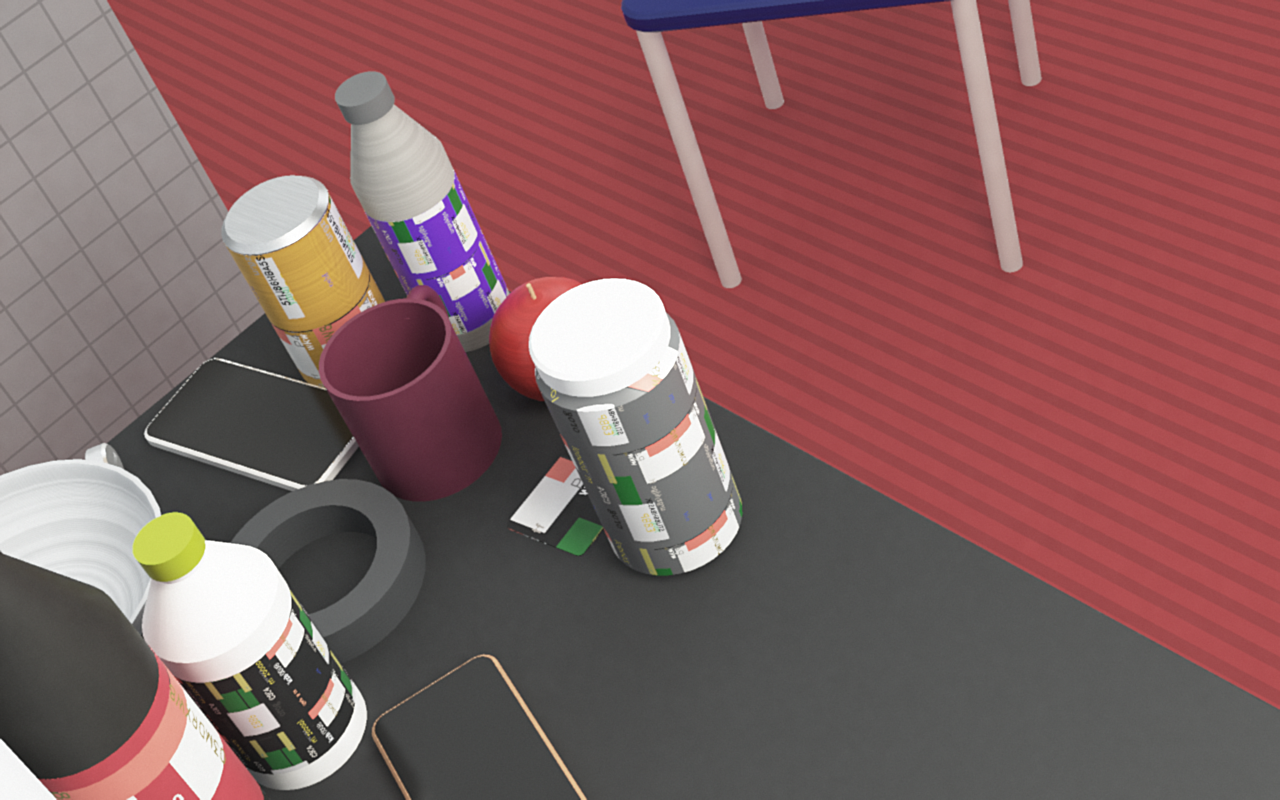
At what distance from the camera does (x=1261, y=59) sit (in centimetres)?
253.5

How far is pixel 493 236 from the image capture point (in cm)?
273.8

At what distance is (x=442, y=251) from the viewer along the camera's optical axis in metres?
1.062

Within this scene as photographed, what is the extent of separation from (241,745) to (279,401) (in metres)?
0.277

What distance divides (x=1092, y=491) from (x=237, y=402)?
1249 mm

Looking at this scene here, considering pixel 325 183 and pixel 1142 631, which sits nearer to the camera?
pixel 1142 631

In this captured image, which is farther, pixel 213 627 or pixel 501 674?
pixel 501 674

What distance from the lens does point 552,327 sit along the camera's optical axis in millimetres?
877

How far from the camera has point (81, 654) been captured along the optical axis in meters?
0.752

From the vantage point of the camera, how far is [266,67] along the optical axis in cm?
323.9

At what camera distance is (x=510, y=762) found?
89.1 cm

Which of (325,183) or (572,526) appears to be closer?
(572,526)

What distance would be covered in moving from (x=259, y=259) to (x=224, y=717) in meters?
0.282

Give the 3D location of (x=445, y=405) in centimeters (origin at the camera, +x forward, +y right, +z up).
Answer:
(100.1, -10.5, -0.3)

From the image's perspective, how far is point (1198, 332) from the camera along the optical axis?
7.322ft

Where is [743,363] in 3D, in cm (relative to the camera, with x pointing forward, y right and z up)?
(241.1, 13.5, 4.8)

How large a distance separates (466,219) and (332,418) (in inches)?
5.69
